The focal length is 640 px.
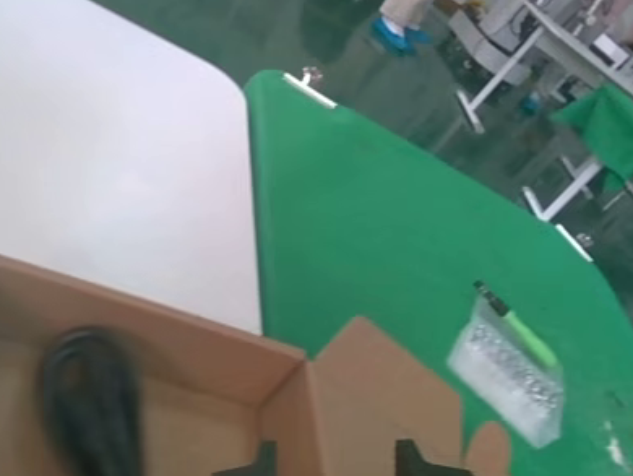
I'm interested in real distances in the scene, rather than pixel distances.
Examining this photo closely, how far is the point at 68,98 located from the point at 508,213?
1.918ft

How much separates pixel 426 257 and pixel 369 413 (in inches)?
11.06

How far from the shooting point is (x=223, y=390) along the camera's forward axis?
35.9cm

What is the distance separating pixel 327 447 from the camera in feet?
1.026

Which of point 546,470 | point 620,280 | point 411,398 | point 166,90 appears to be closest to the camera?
point 411,398

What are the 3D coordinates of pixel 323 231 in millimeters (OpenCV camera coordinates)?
(6, -6, 558)

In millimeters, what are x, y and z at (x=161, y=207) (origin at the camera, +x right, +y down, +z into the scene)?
(-113, -22, 460)

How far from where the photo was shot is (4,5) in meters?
0.530

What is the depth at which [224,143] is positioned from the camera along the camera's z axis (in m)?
0.573

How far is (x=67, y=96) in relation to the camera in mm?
490

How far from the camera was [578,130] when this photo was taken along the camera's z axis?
272.5 cm

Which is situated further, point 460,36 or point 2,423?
point 460,36

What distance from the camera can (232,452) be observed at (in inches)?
13.45

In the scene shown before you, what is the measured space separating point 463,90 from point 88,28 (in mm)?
3584

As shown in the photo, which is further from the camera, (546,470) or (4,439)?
(546,470)

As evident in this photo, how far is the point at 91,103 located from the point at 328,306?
24.6 centimetres

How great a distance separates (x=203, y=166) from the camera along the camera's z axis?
528 millimetres

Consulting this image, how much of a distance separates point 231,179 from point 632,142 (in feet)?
7.693

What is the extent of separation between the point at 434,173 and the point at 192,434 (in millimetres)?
549

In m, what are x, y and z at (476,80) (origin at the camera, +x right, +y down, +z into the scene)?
(1.042, -1.029, 4.172)

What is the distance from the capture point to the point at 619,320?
0.811 meters

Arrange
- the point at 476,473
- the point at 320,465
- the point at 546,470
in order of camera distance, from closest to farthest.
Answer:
the point at 320,465 < the point at 476,473 < the point at 546,470

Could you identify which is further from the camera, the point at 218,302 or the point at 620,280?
the point at 620,280
